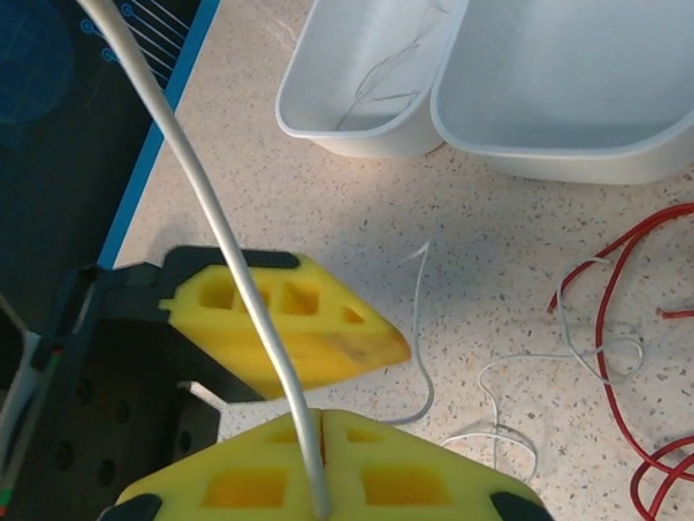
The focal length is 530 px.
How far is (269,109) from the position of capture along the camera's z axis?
57.7 centimetres

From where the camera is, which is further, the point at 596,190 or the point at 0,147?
the point at 0,147

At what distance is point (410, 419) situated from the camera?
1.170 ft

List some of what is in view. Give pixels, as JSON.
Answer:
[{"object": "white cable", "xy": [215, 212]}]

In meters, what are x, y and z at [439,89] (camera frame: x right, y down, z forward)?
(0.061, -0.114, 0.349)

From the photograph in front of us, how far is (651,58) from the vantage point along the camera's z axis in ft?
1.10

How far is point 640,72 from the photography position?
338 mm

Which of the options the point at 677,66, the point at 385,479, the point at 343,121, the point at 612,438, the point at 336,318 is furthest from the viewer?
the point at 343,121

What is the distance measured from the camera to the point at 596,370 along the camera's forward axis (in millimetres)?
302

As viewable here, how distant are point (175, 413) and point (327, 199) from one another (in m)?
0.33

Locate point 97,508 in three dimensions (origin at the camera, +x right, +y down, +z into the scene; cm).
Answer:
(-6.4, 6.3, 13.2)

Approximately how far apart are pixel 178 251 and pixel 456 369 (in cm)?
24.4

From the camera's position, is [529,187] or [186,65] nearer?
[529,187]

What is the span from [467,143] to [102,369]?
0.825 feet

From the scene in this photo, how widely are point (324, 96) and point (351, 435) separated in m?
0.45

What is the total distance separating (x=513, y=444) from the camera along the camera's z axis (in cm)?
31.6

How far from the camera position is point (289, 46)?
593 millimetres

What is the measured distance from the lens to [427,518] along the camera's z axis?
0.06 meters
